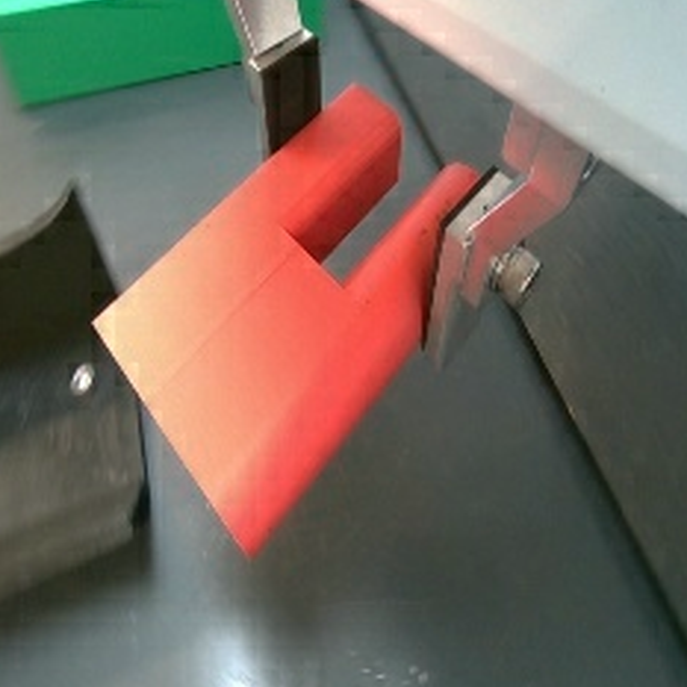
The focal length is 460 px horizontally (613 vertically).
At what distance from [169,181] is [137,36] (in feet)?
0.30

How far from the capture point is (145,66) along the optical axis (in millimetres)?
336

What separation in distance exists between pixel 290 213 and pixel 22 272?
5.63 inches

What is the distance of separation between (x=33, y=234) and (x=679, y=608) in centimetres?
29.7

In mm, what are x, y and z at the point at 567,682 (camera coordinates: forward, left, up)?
(188, -92, -104)

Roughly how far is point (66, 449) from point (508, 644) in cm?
20.7

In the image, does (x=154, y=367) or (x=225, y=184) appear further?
(x=225, y=184)

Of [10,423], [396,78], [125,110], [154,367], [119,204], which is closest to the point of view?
[154,367]

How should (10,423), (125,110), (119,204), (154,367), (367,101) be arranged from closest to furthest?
(154,367)
(367,101)
(10,423)
(119,204)
(125,110)

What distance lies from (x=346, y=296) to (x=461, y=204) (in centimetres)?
3.4

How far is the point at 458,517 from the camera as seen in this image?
21.5cm

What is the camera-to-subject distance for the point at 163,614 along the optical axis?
7.51 inches

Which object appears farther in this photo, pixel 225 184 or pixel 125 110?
pixel 125 110

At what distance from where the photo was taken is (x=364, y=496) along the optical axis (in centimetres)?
21.7

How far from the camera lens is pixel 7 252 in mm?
193

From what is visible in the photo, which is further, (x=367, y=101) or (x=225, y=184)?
(x=225, y=184)

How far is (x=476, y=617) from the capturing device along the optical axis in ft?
0.65

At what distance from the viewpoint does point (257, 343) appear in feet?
0.38

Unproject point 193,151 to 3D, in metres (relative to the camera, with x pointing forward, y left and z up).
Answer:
(0.313, 0.103, 0.099)

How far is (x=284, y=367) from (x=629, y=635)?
7.23 inches

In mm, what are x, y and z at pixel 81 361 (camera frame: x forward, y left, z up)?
(232, 133, -7)

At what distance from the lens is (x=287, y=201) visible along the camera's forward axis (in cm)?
13.6

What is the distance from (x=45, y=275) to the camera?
20.7 cm
